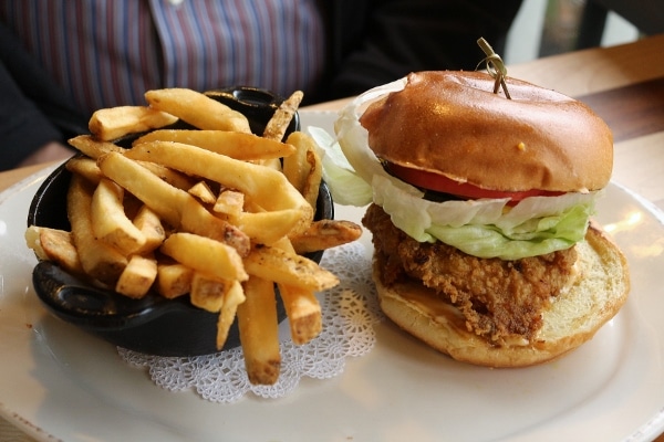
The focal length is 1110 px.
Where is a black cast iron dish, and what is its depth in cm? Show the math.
Position in the image: (149, 311)
Endpoints: (83, 328), (298, 118)
Apparent size = √((298 − 83)² + (328 − 118)²) = 301 px
True size ≈ 12.1 cm
Distance from the camera = focal length × true size ÷ apparent size = 1110 × 12.1 ÷ 301 = 44.6 cm
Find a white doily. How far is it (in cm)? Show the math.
Position in the image: (294, 360)
Endpoints: (162, 387), (376, 303)
Apparent size = √((376 − 162)² + (387 − 303)²) = 230 px
True size ≈ 10.4 cm
Distance from the camera = focal length × true size ÷ apparent size = 1110 × 10.4 ÷ 230 = 50.2 cm
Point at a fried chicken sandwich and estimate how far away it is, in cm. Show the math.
Position in the image: (486, 214)
Endpoints: (406, 77), (566, 351)
Apparent size = √((566 − 406)² + (351 − 77)²) = 317 px
True size ≈ 14.2 cm
Distance from the camera = focal length × true size ÷ apparent size = 1110 × 14.2 ÷ 317 = 49.7 cm
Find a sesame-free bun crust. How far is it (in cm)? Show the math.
Position in the image: (490, 133)
Endpoints: (364, 113), (612, 153)
Apparent size = √((612 − 364)² + (153 − 113)²) = 251 px
True size ≈ 11.0 cm
Distance from the camera = focal length × true size ÷ apparent size = 1110 × 11.0 ÷ 251 = 48.6 cm
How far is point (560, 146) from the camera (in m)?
0.479
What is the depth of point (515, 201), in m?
0.493
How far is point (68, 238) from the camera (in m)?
0.454
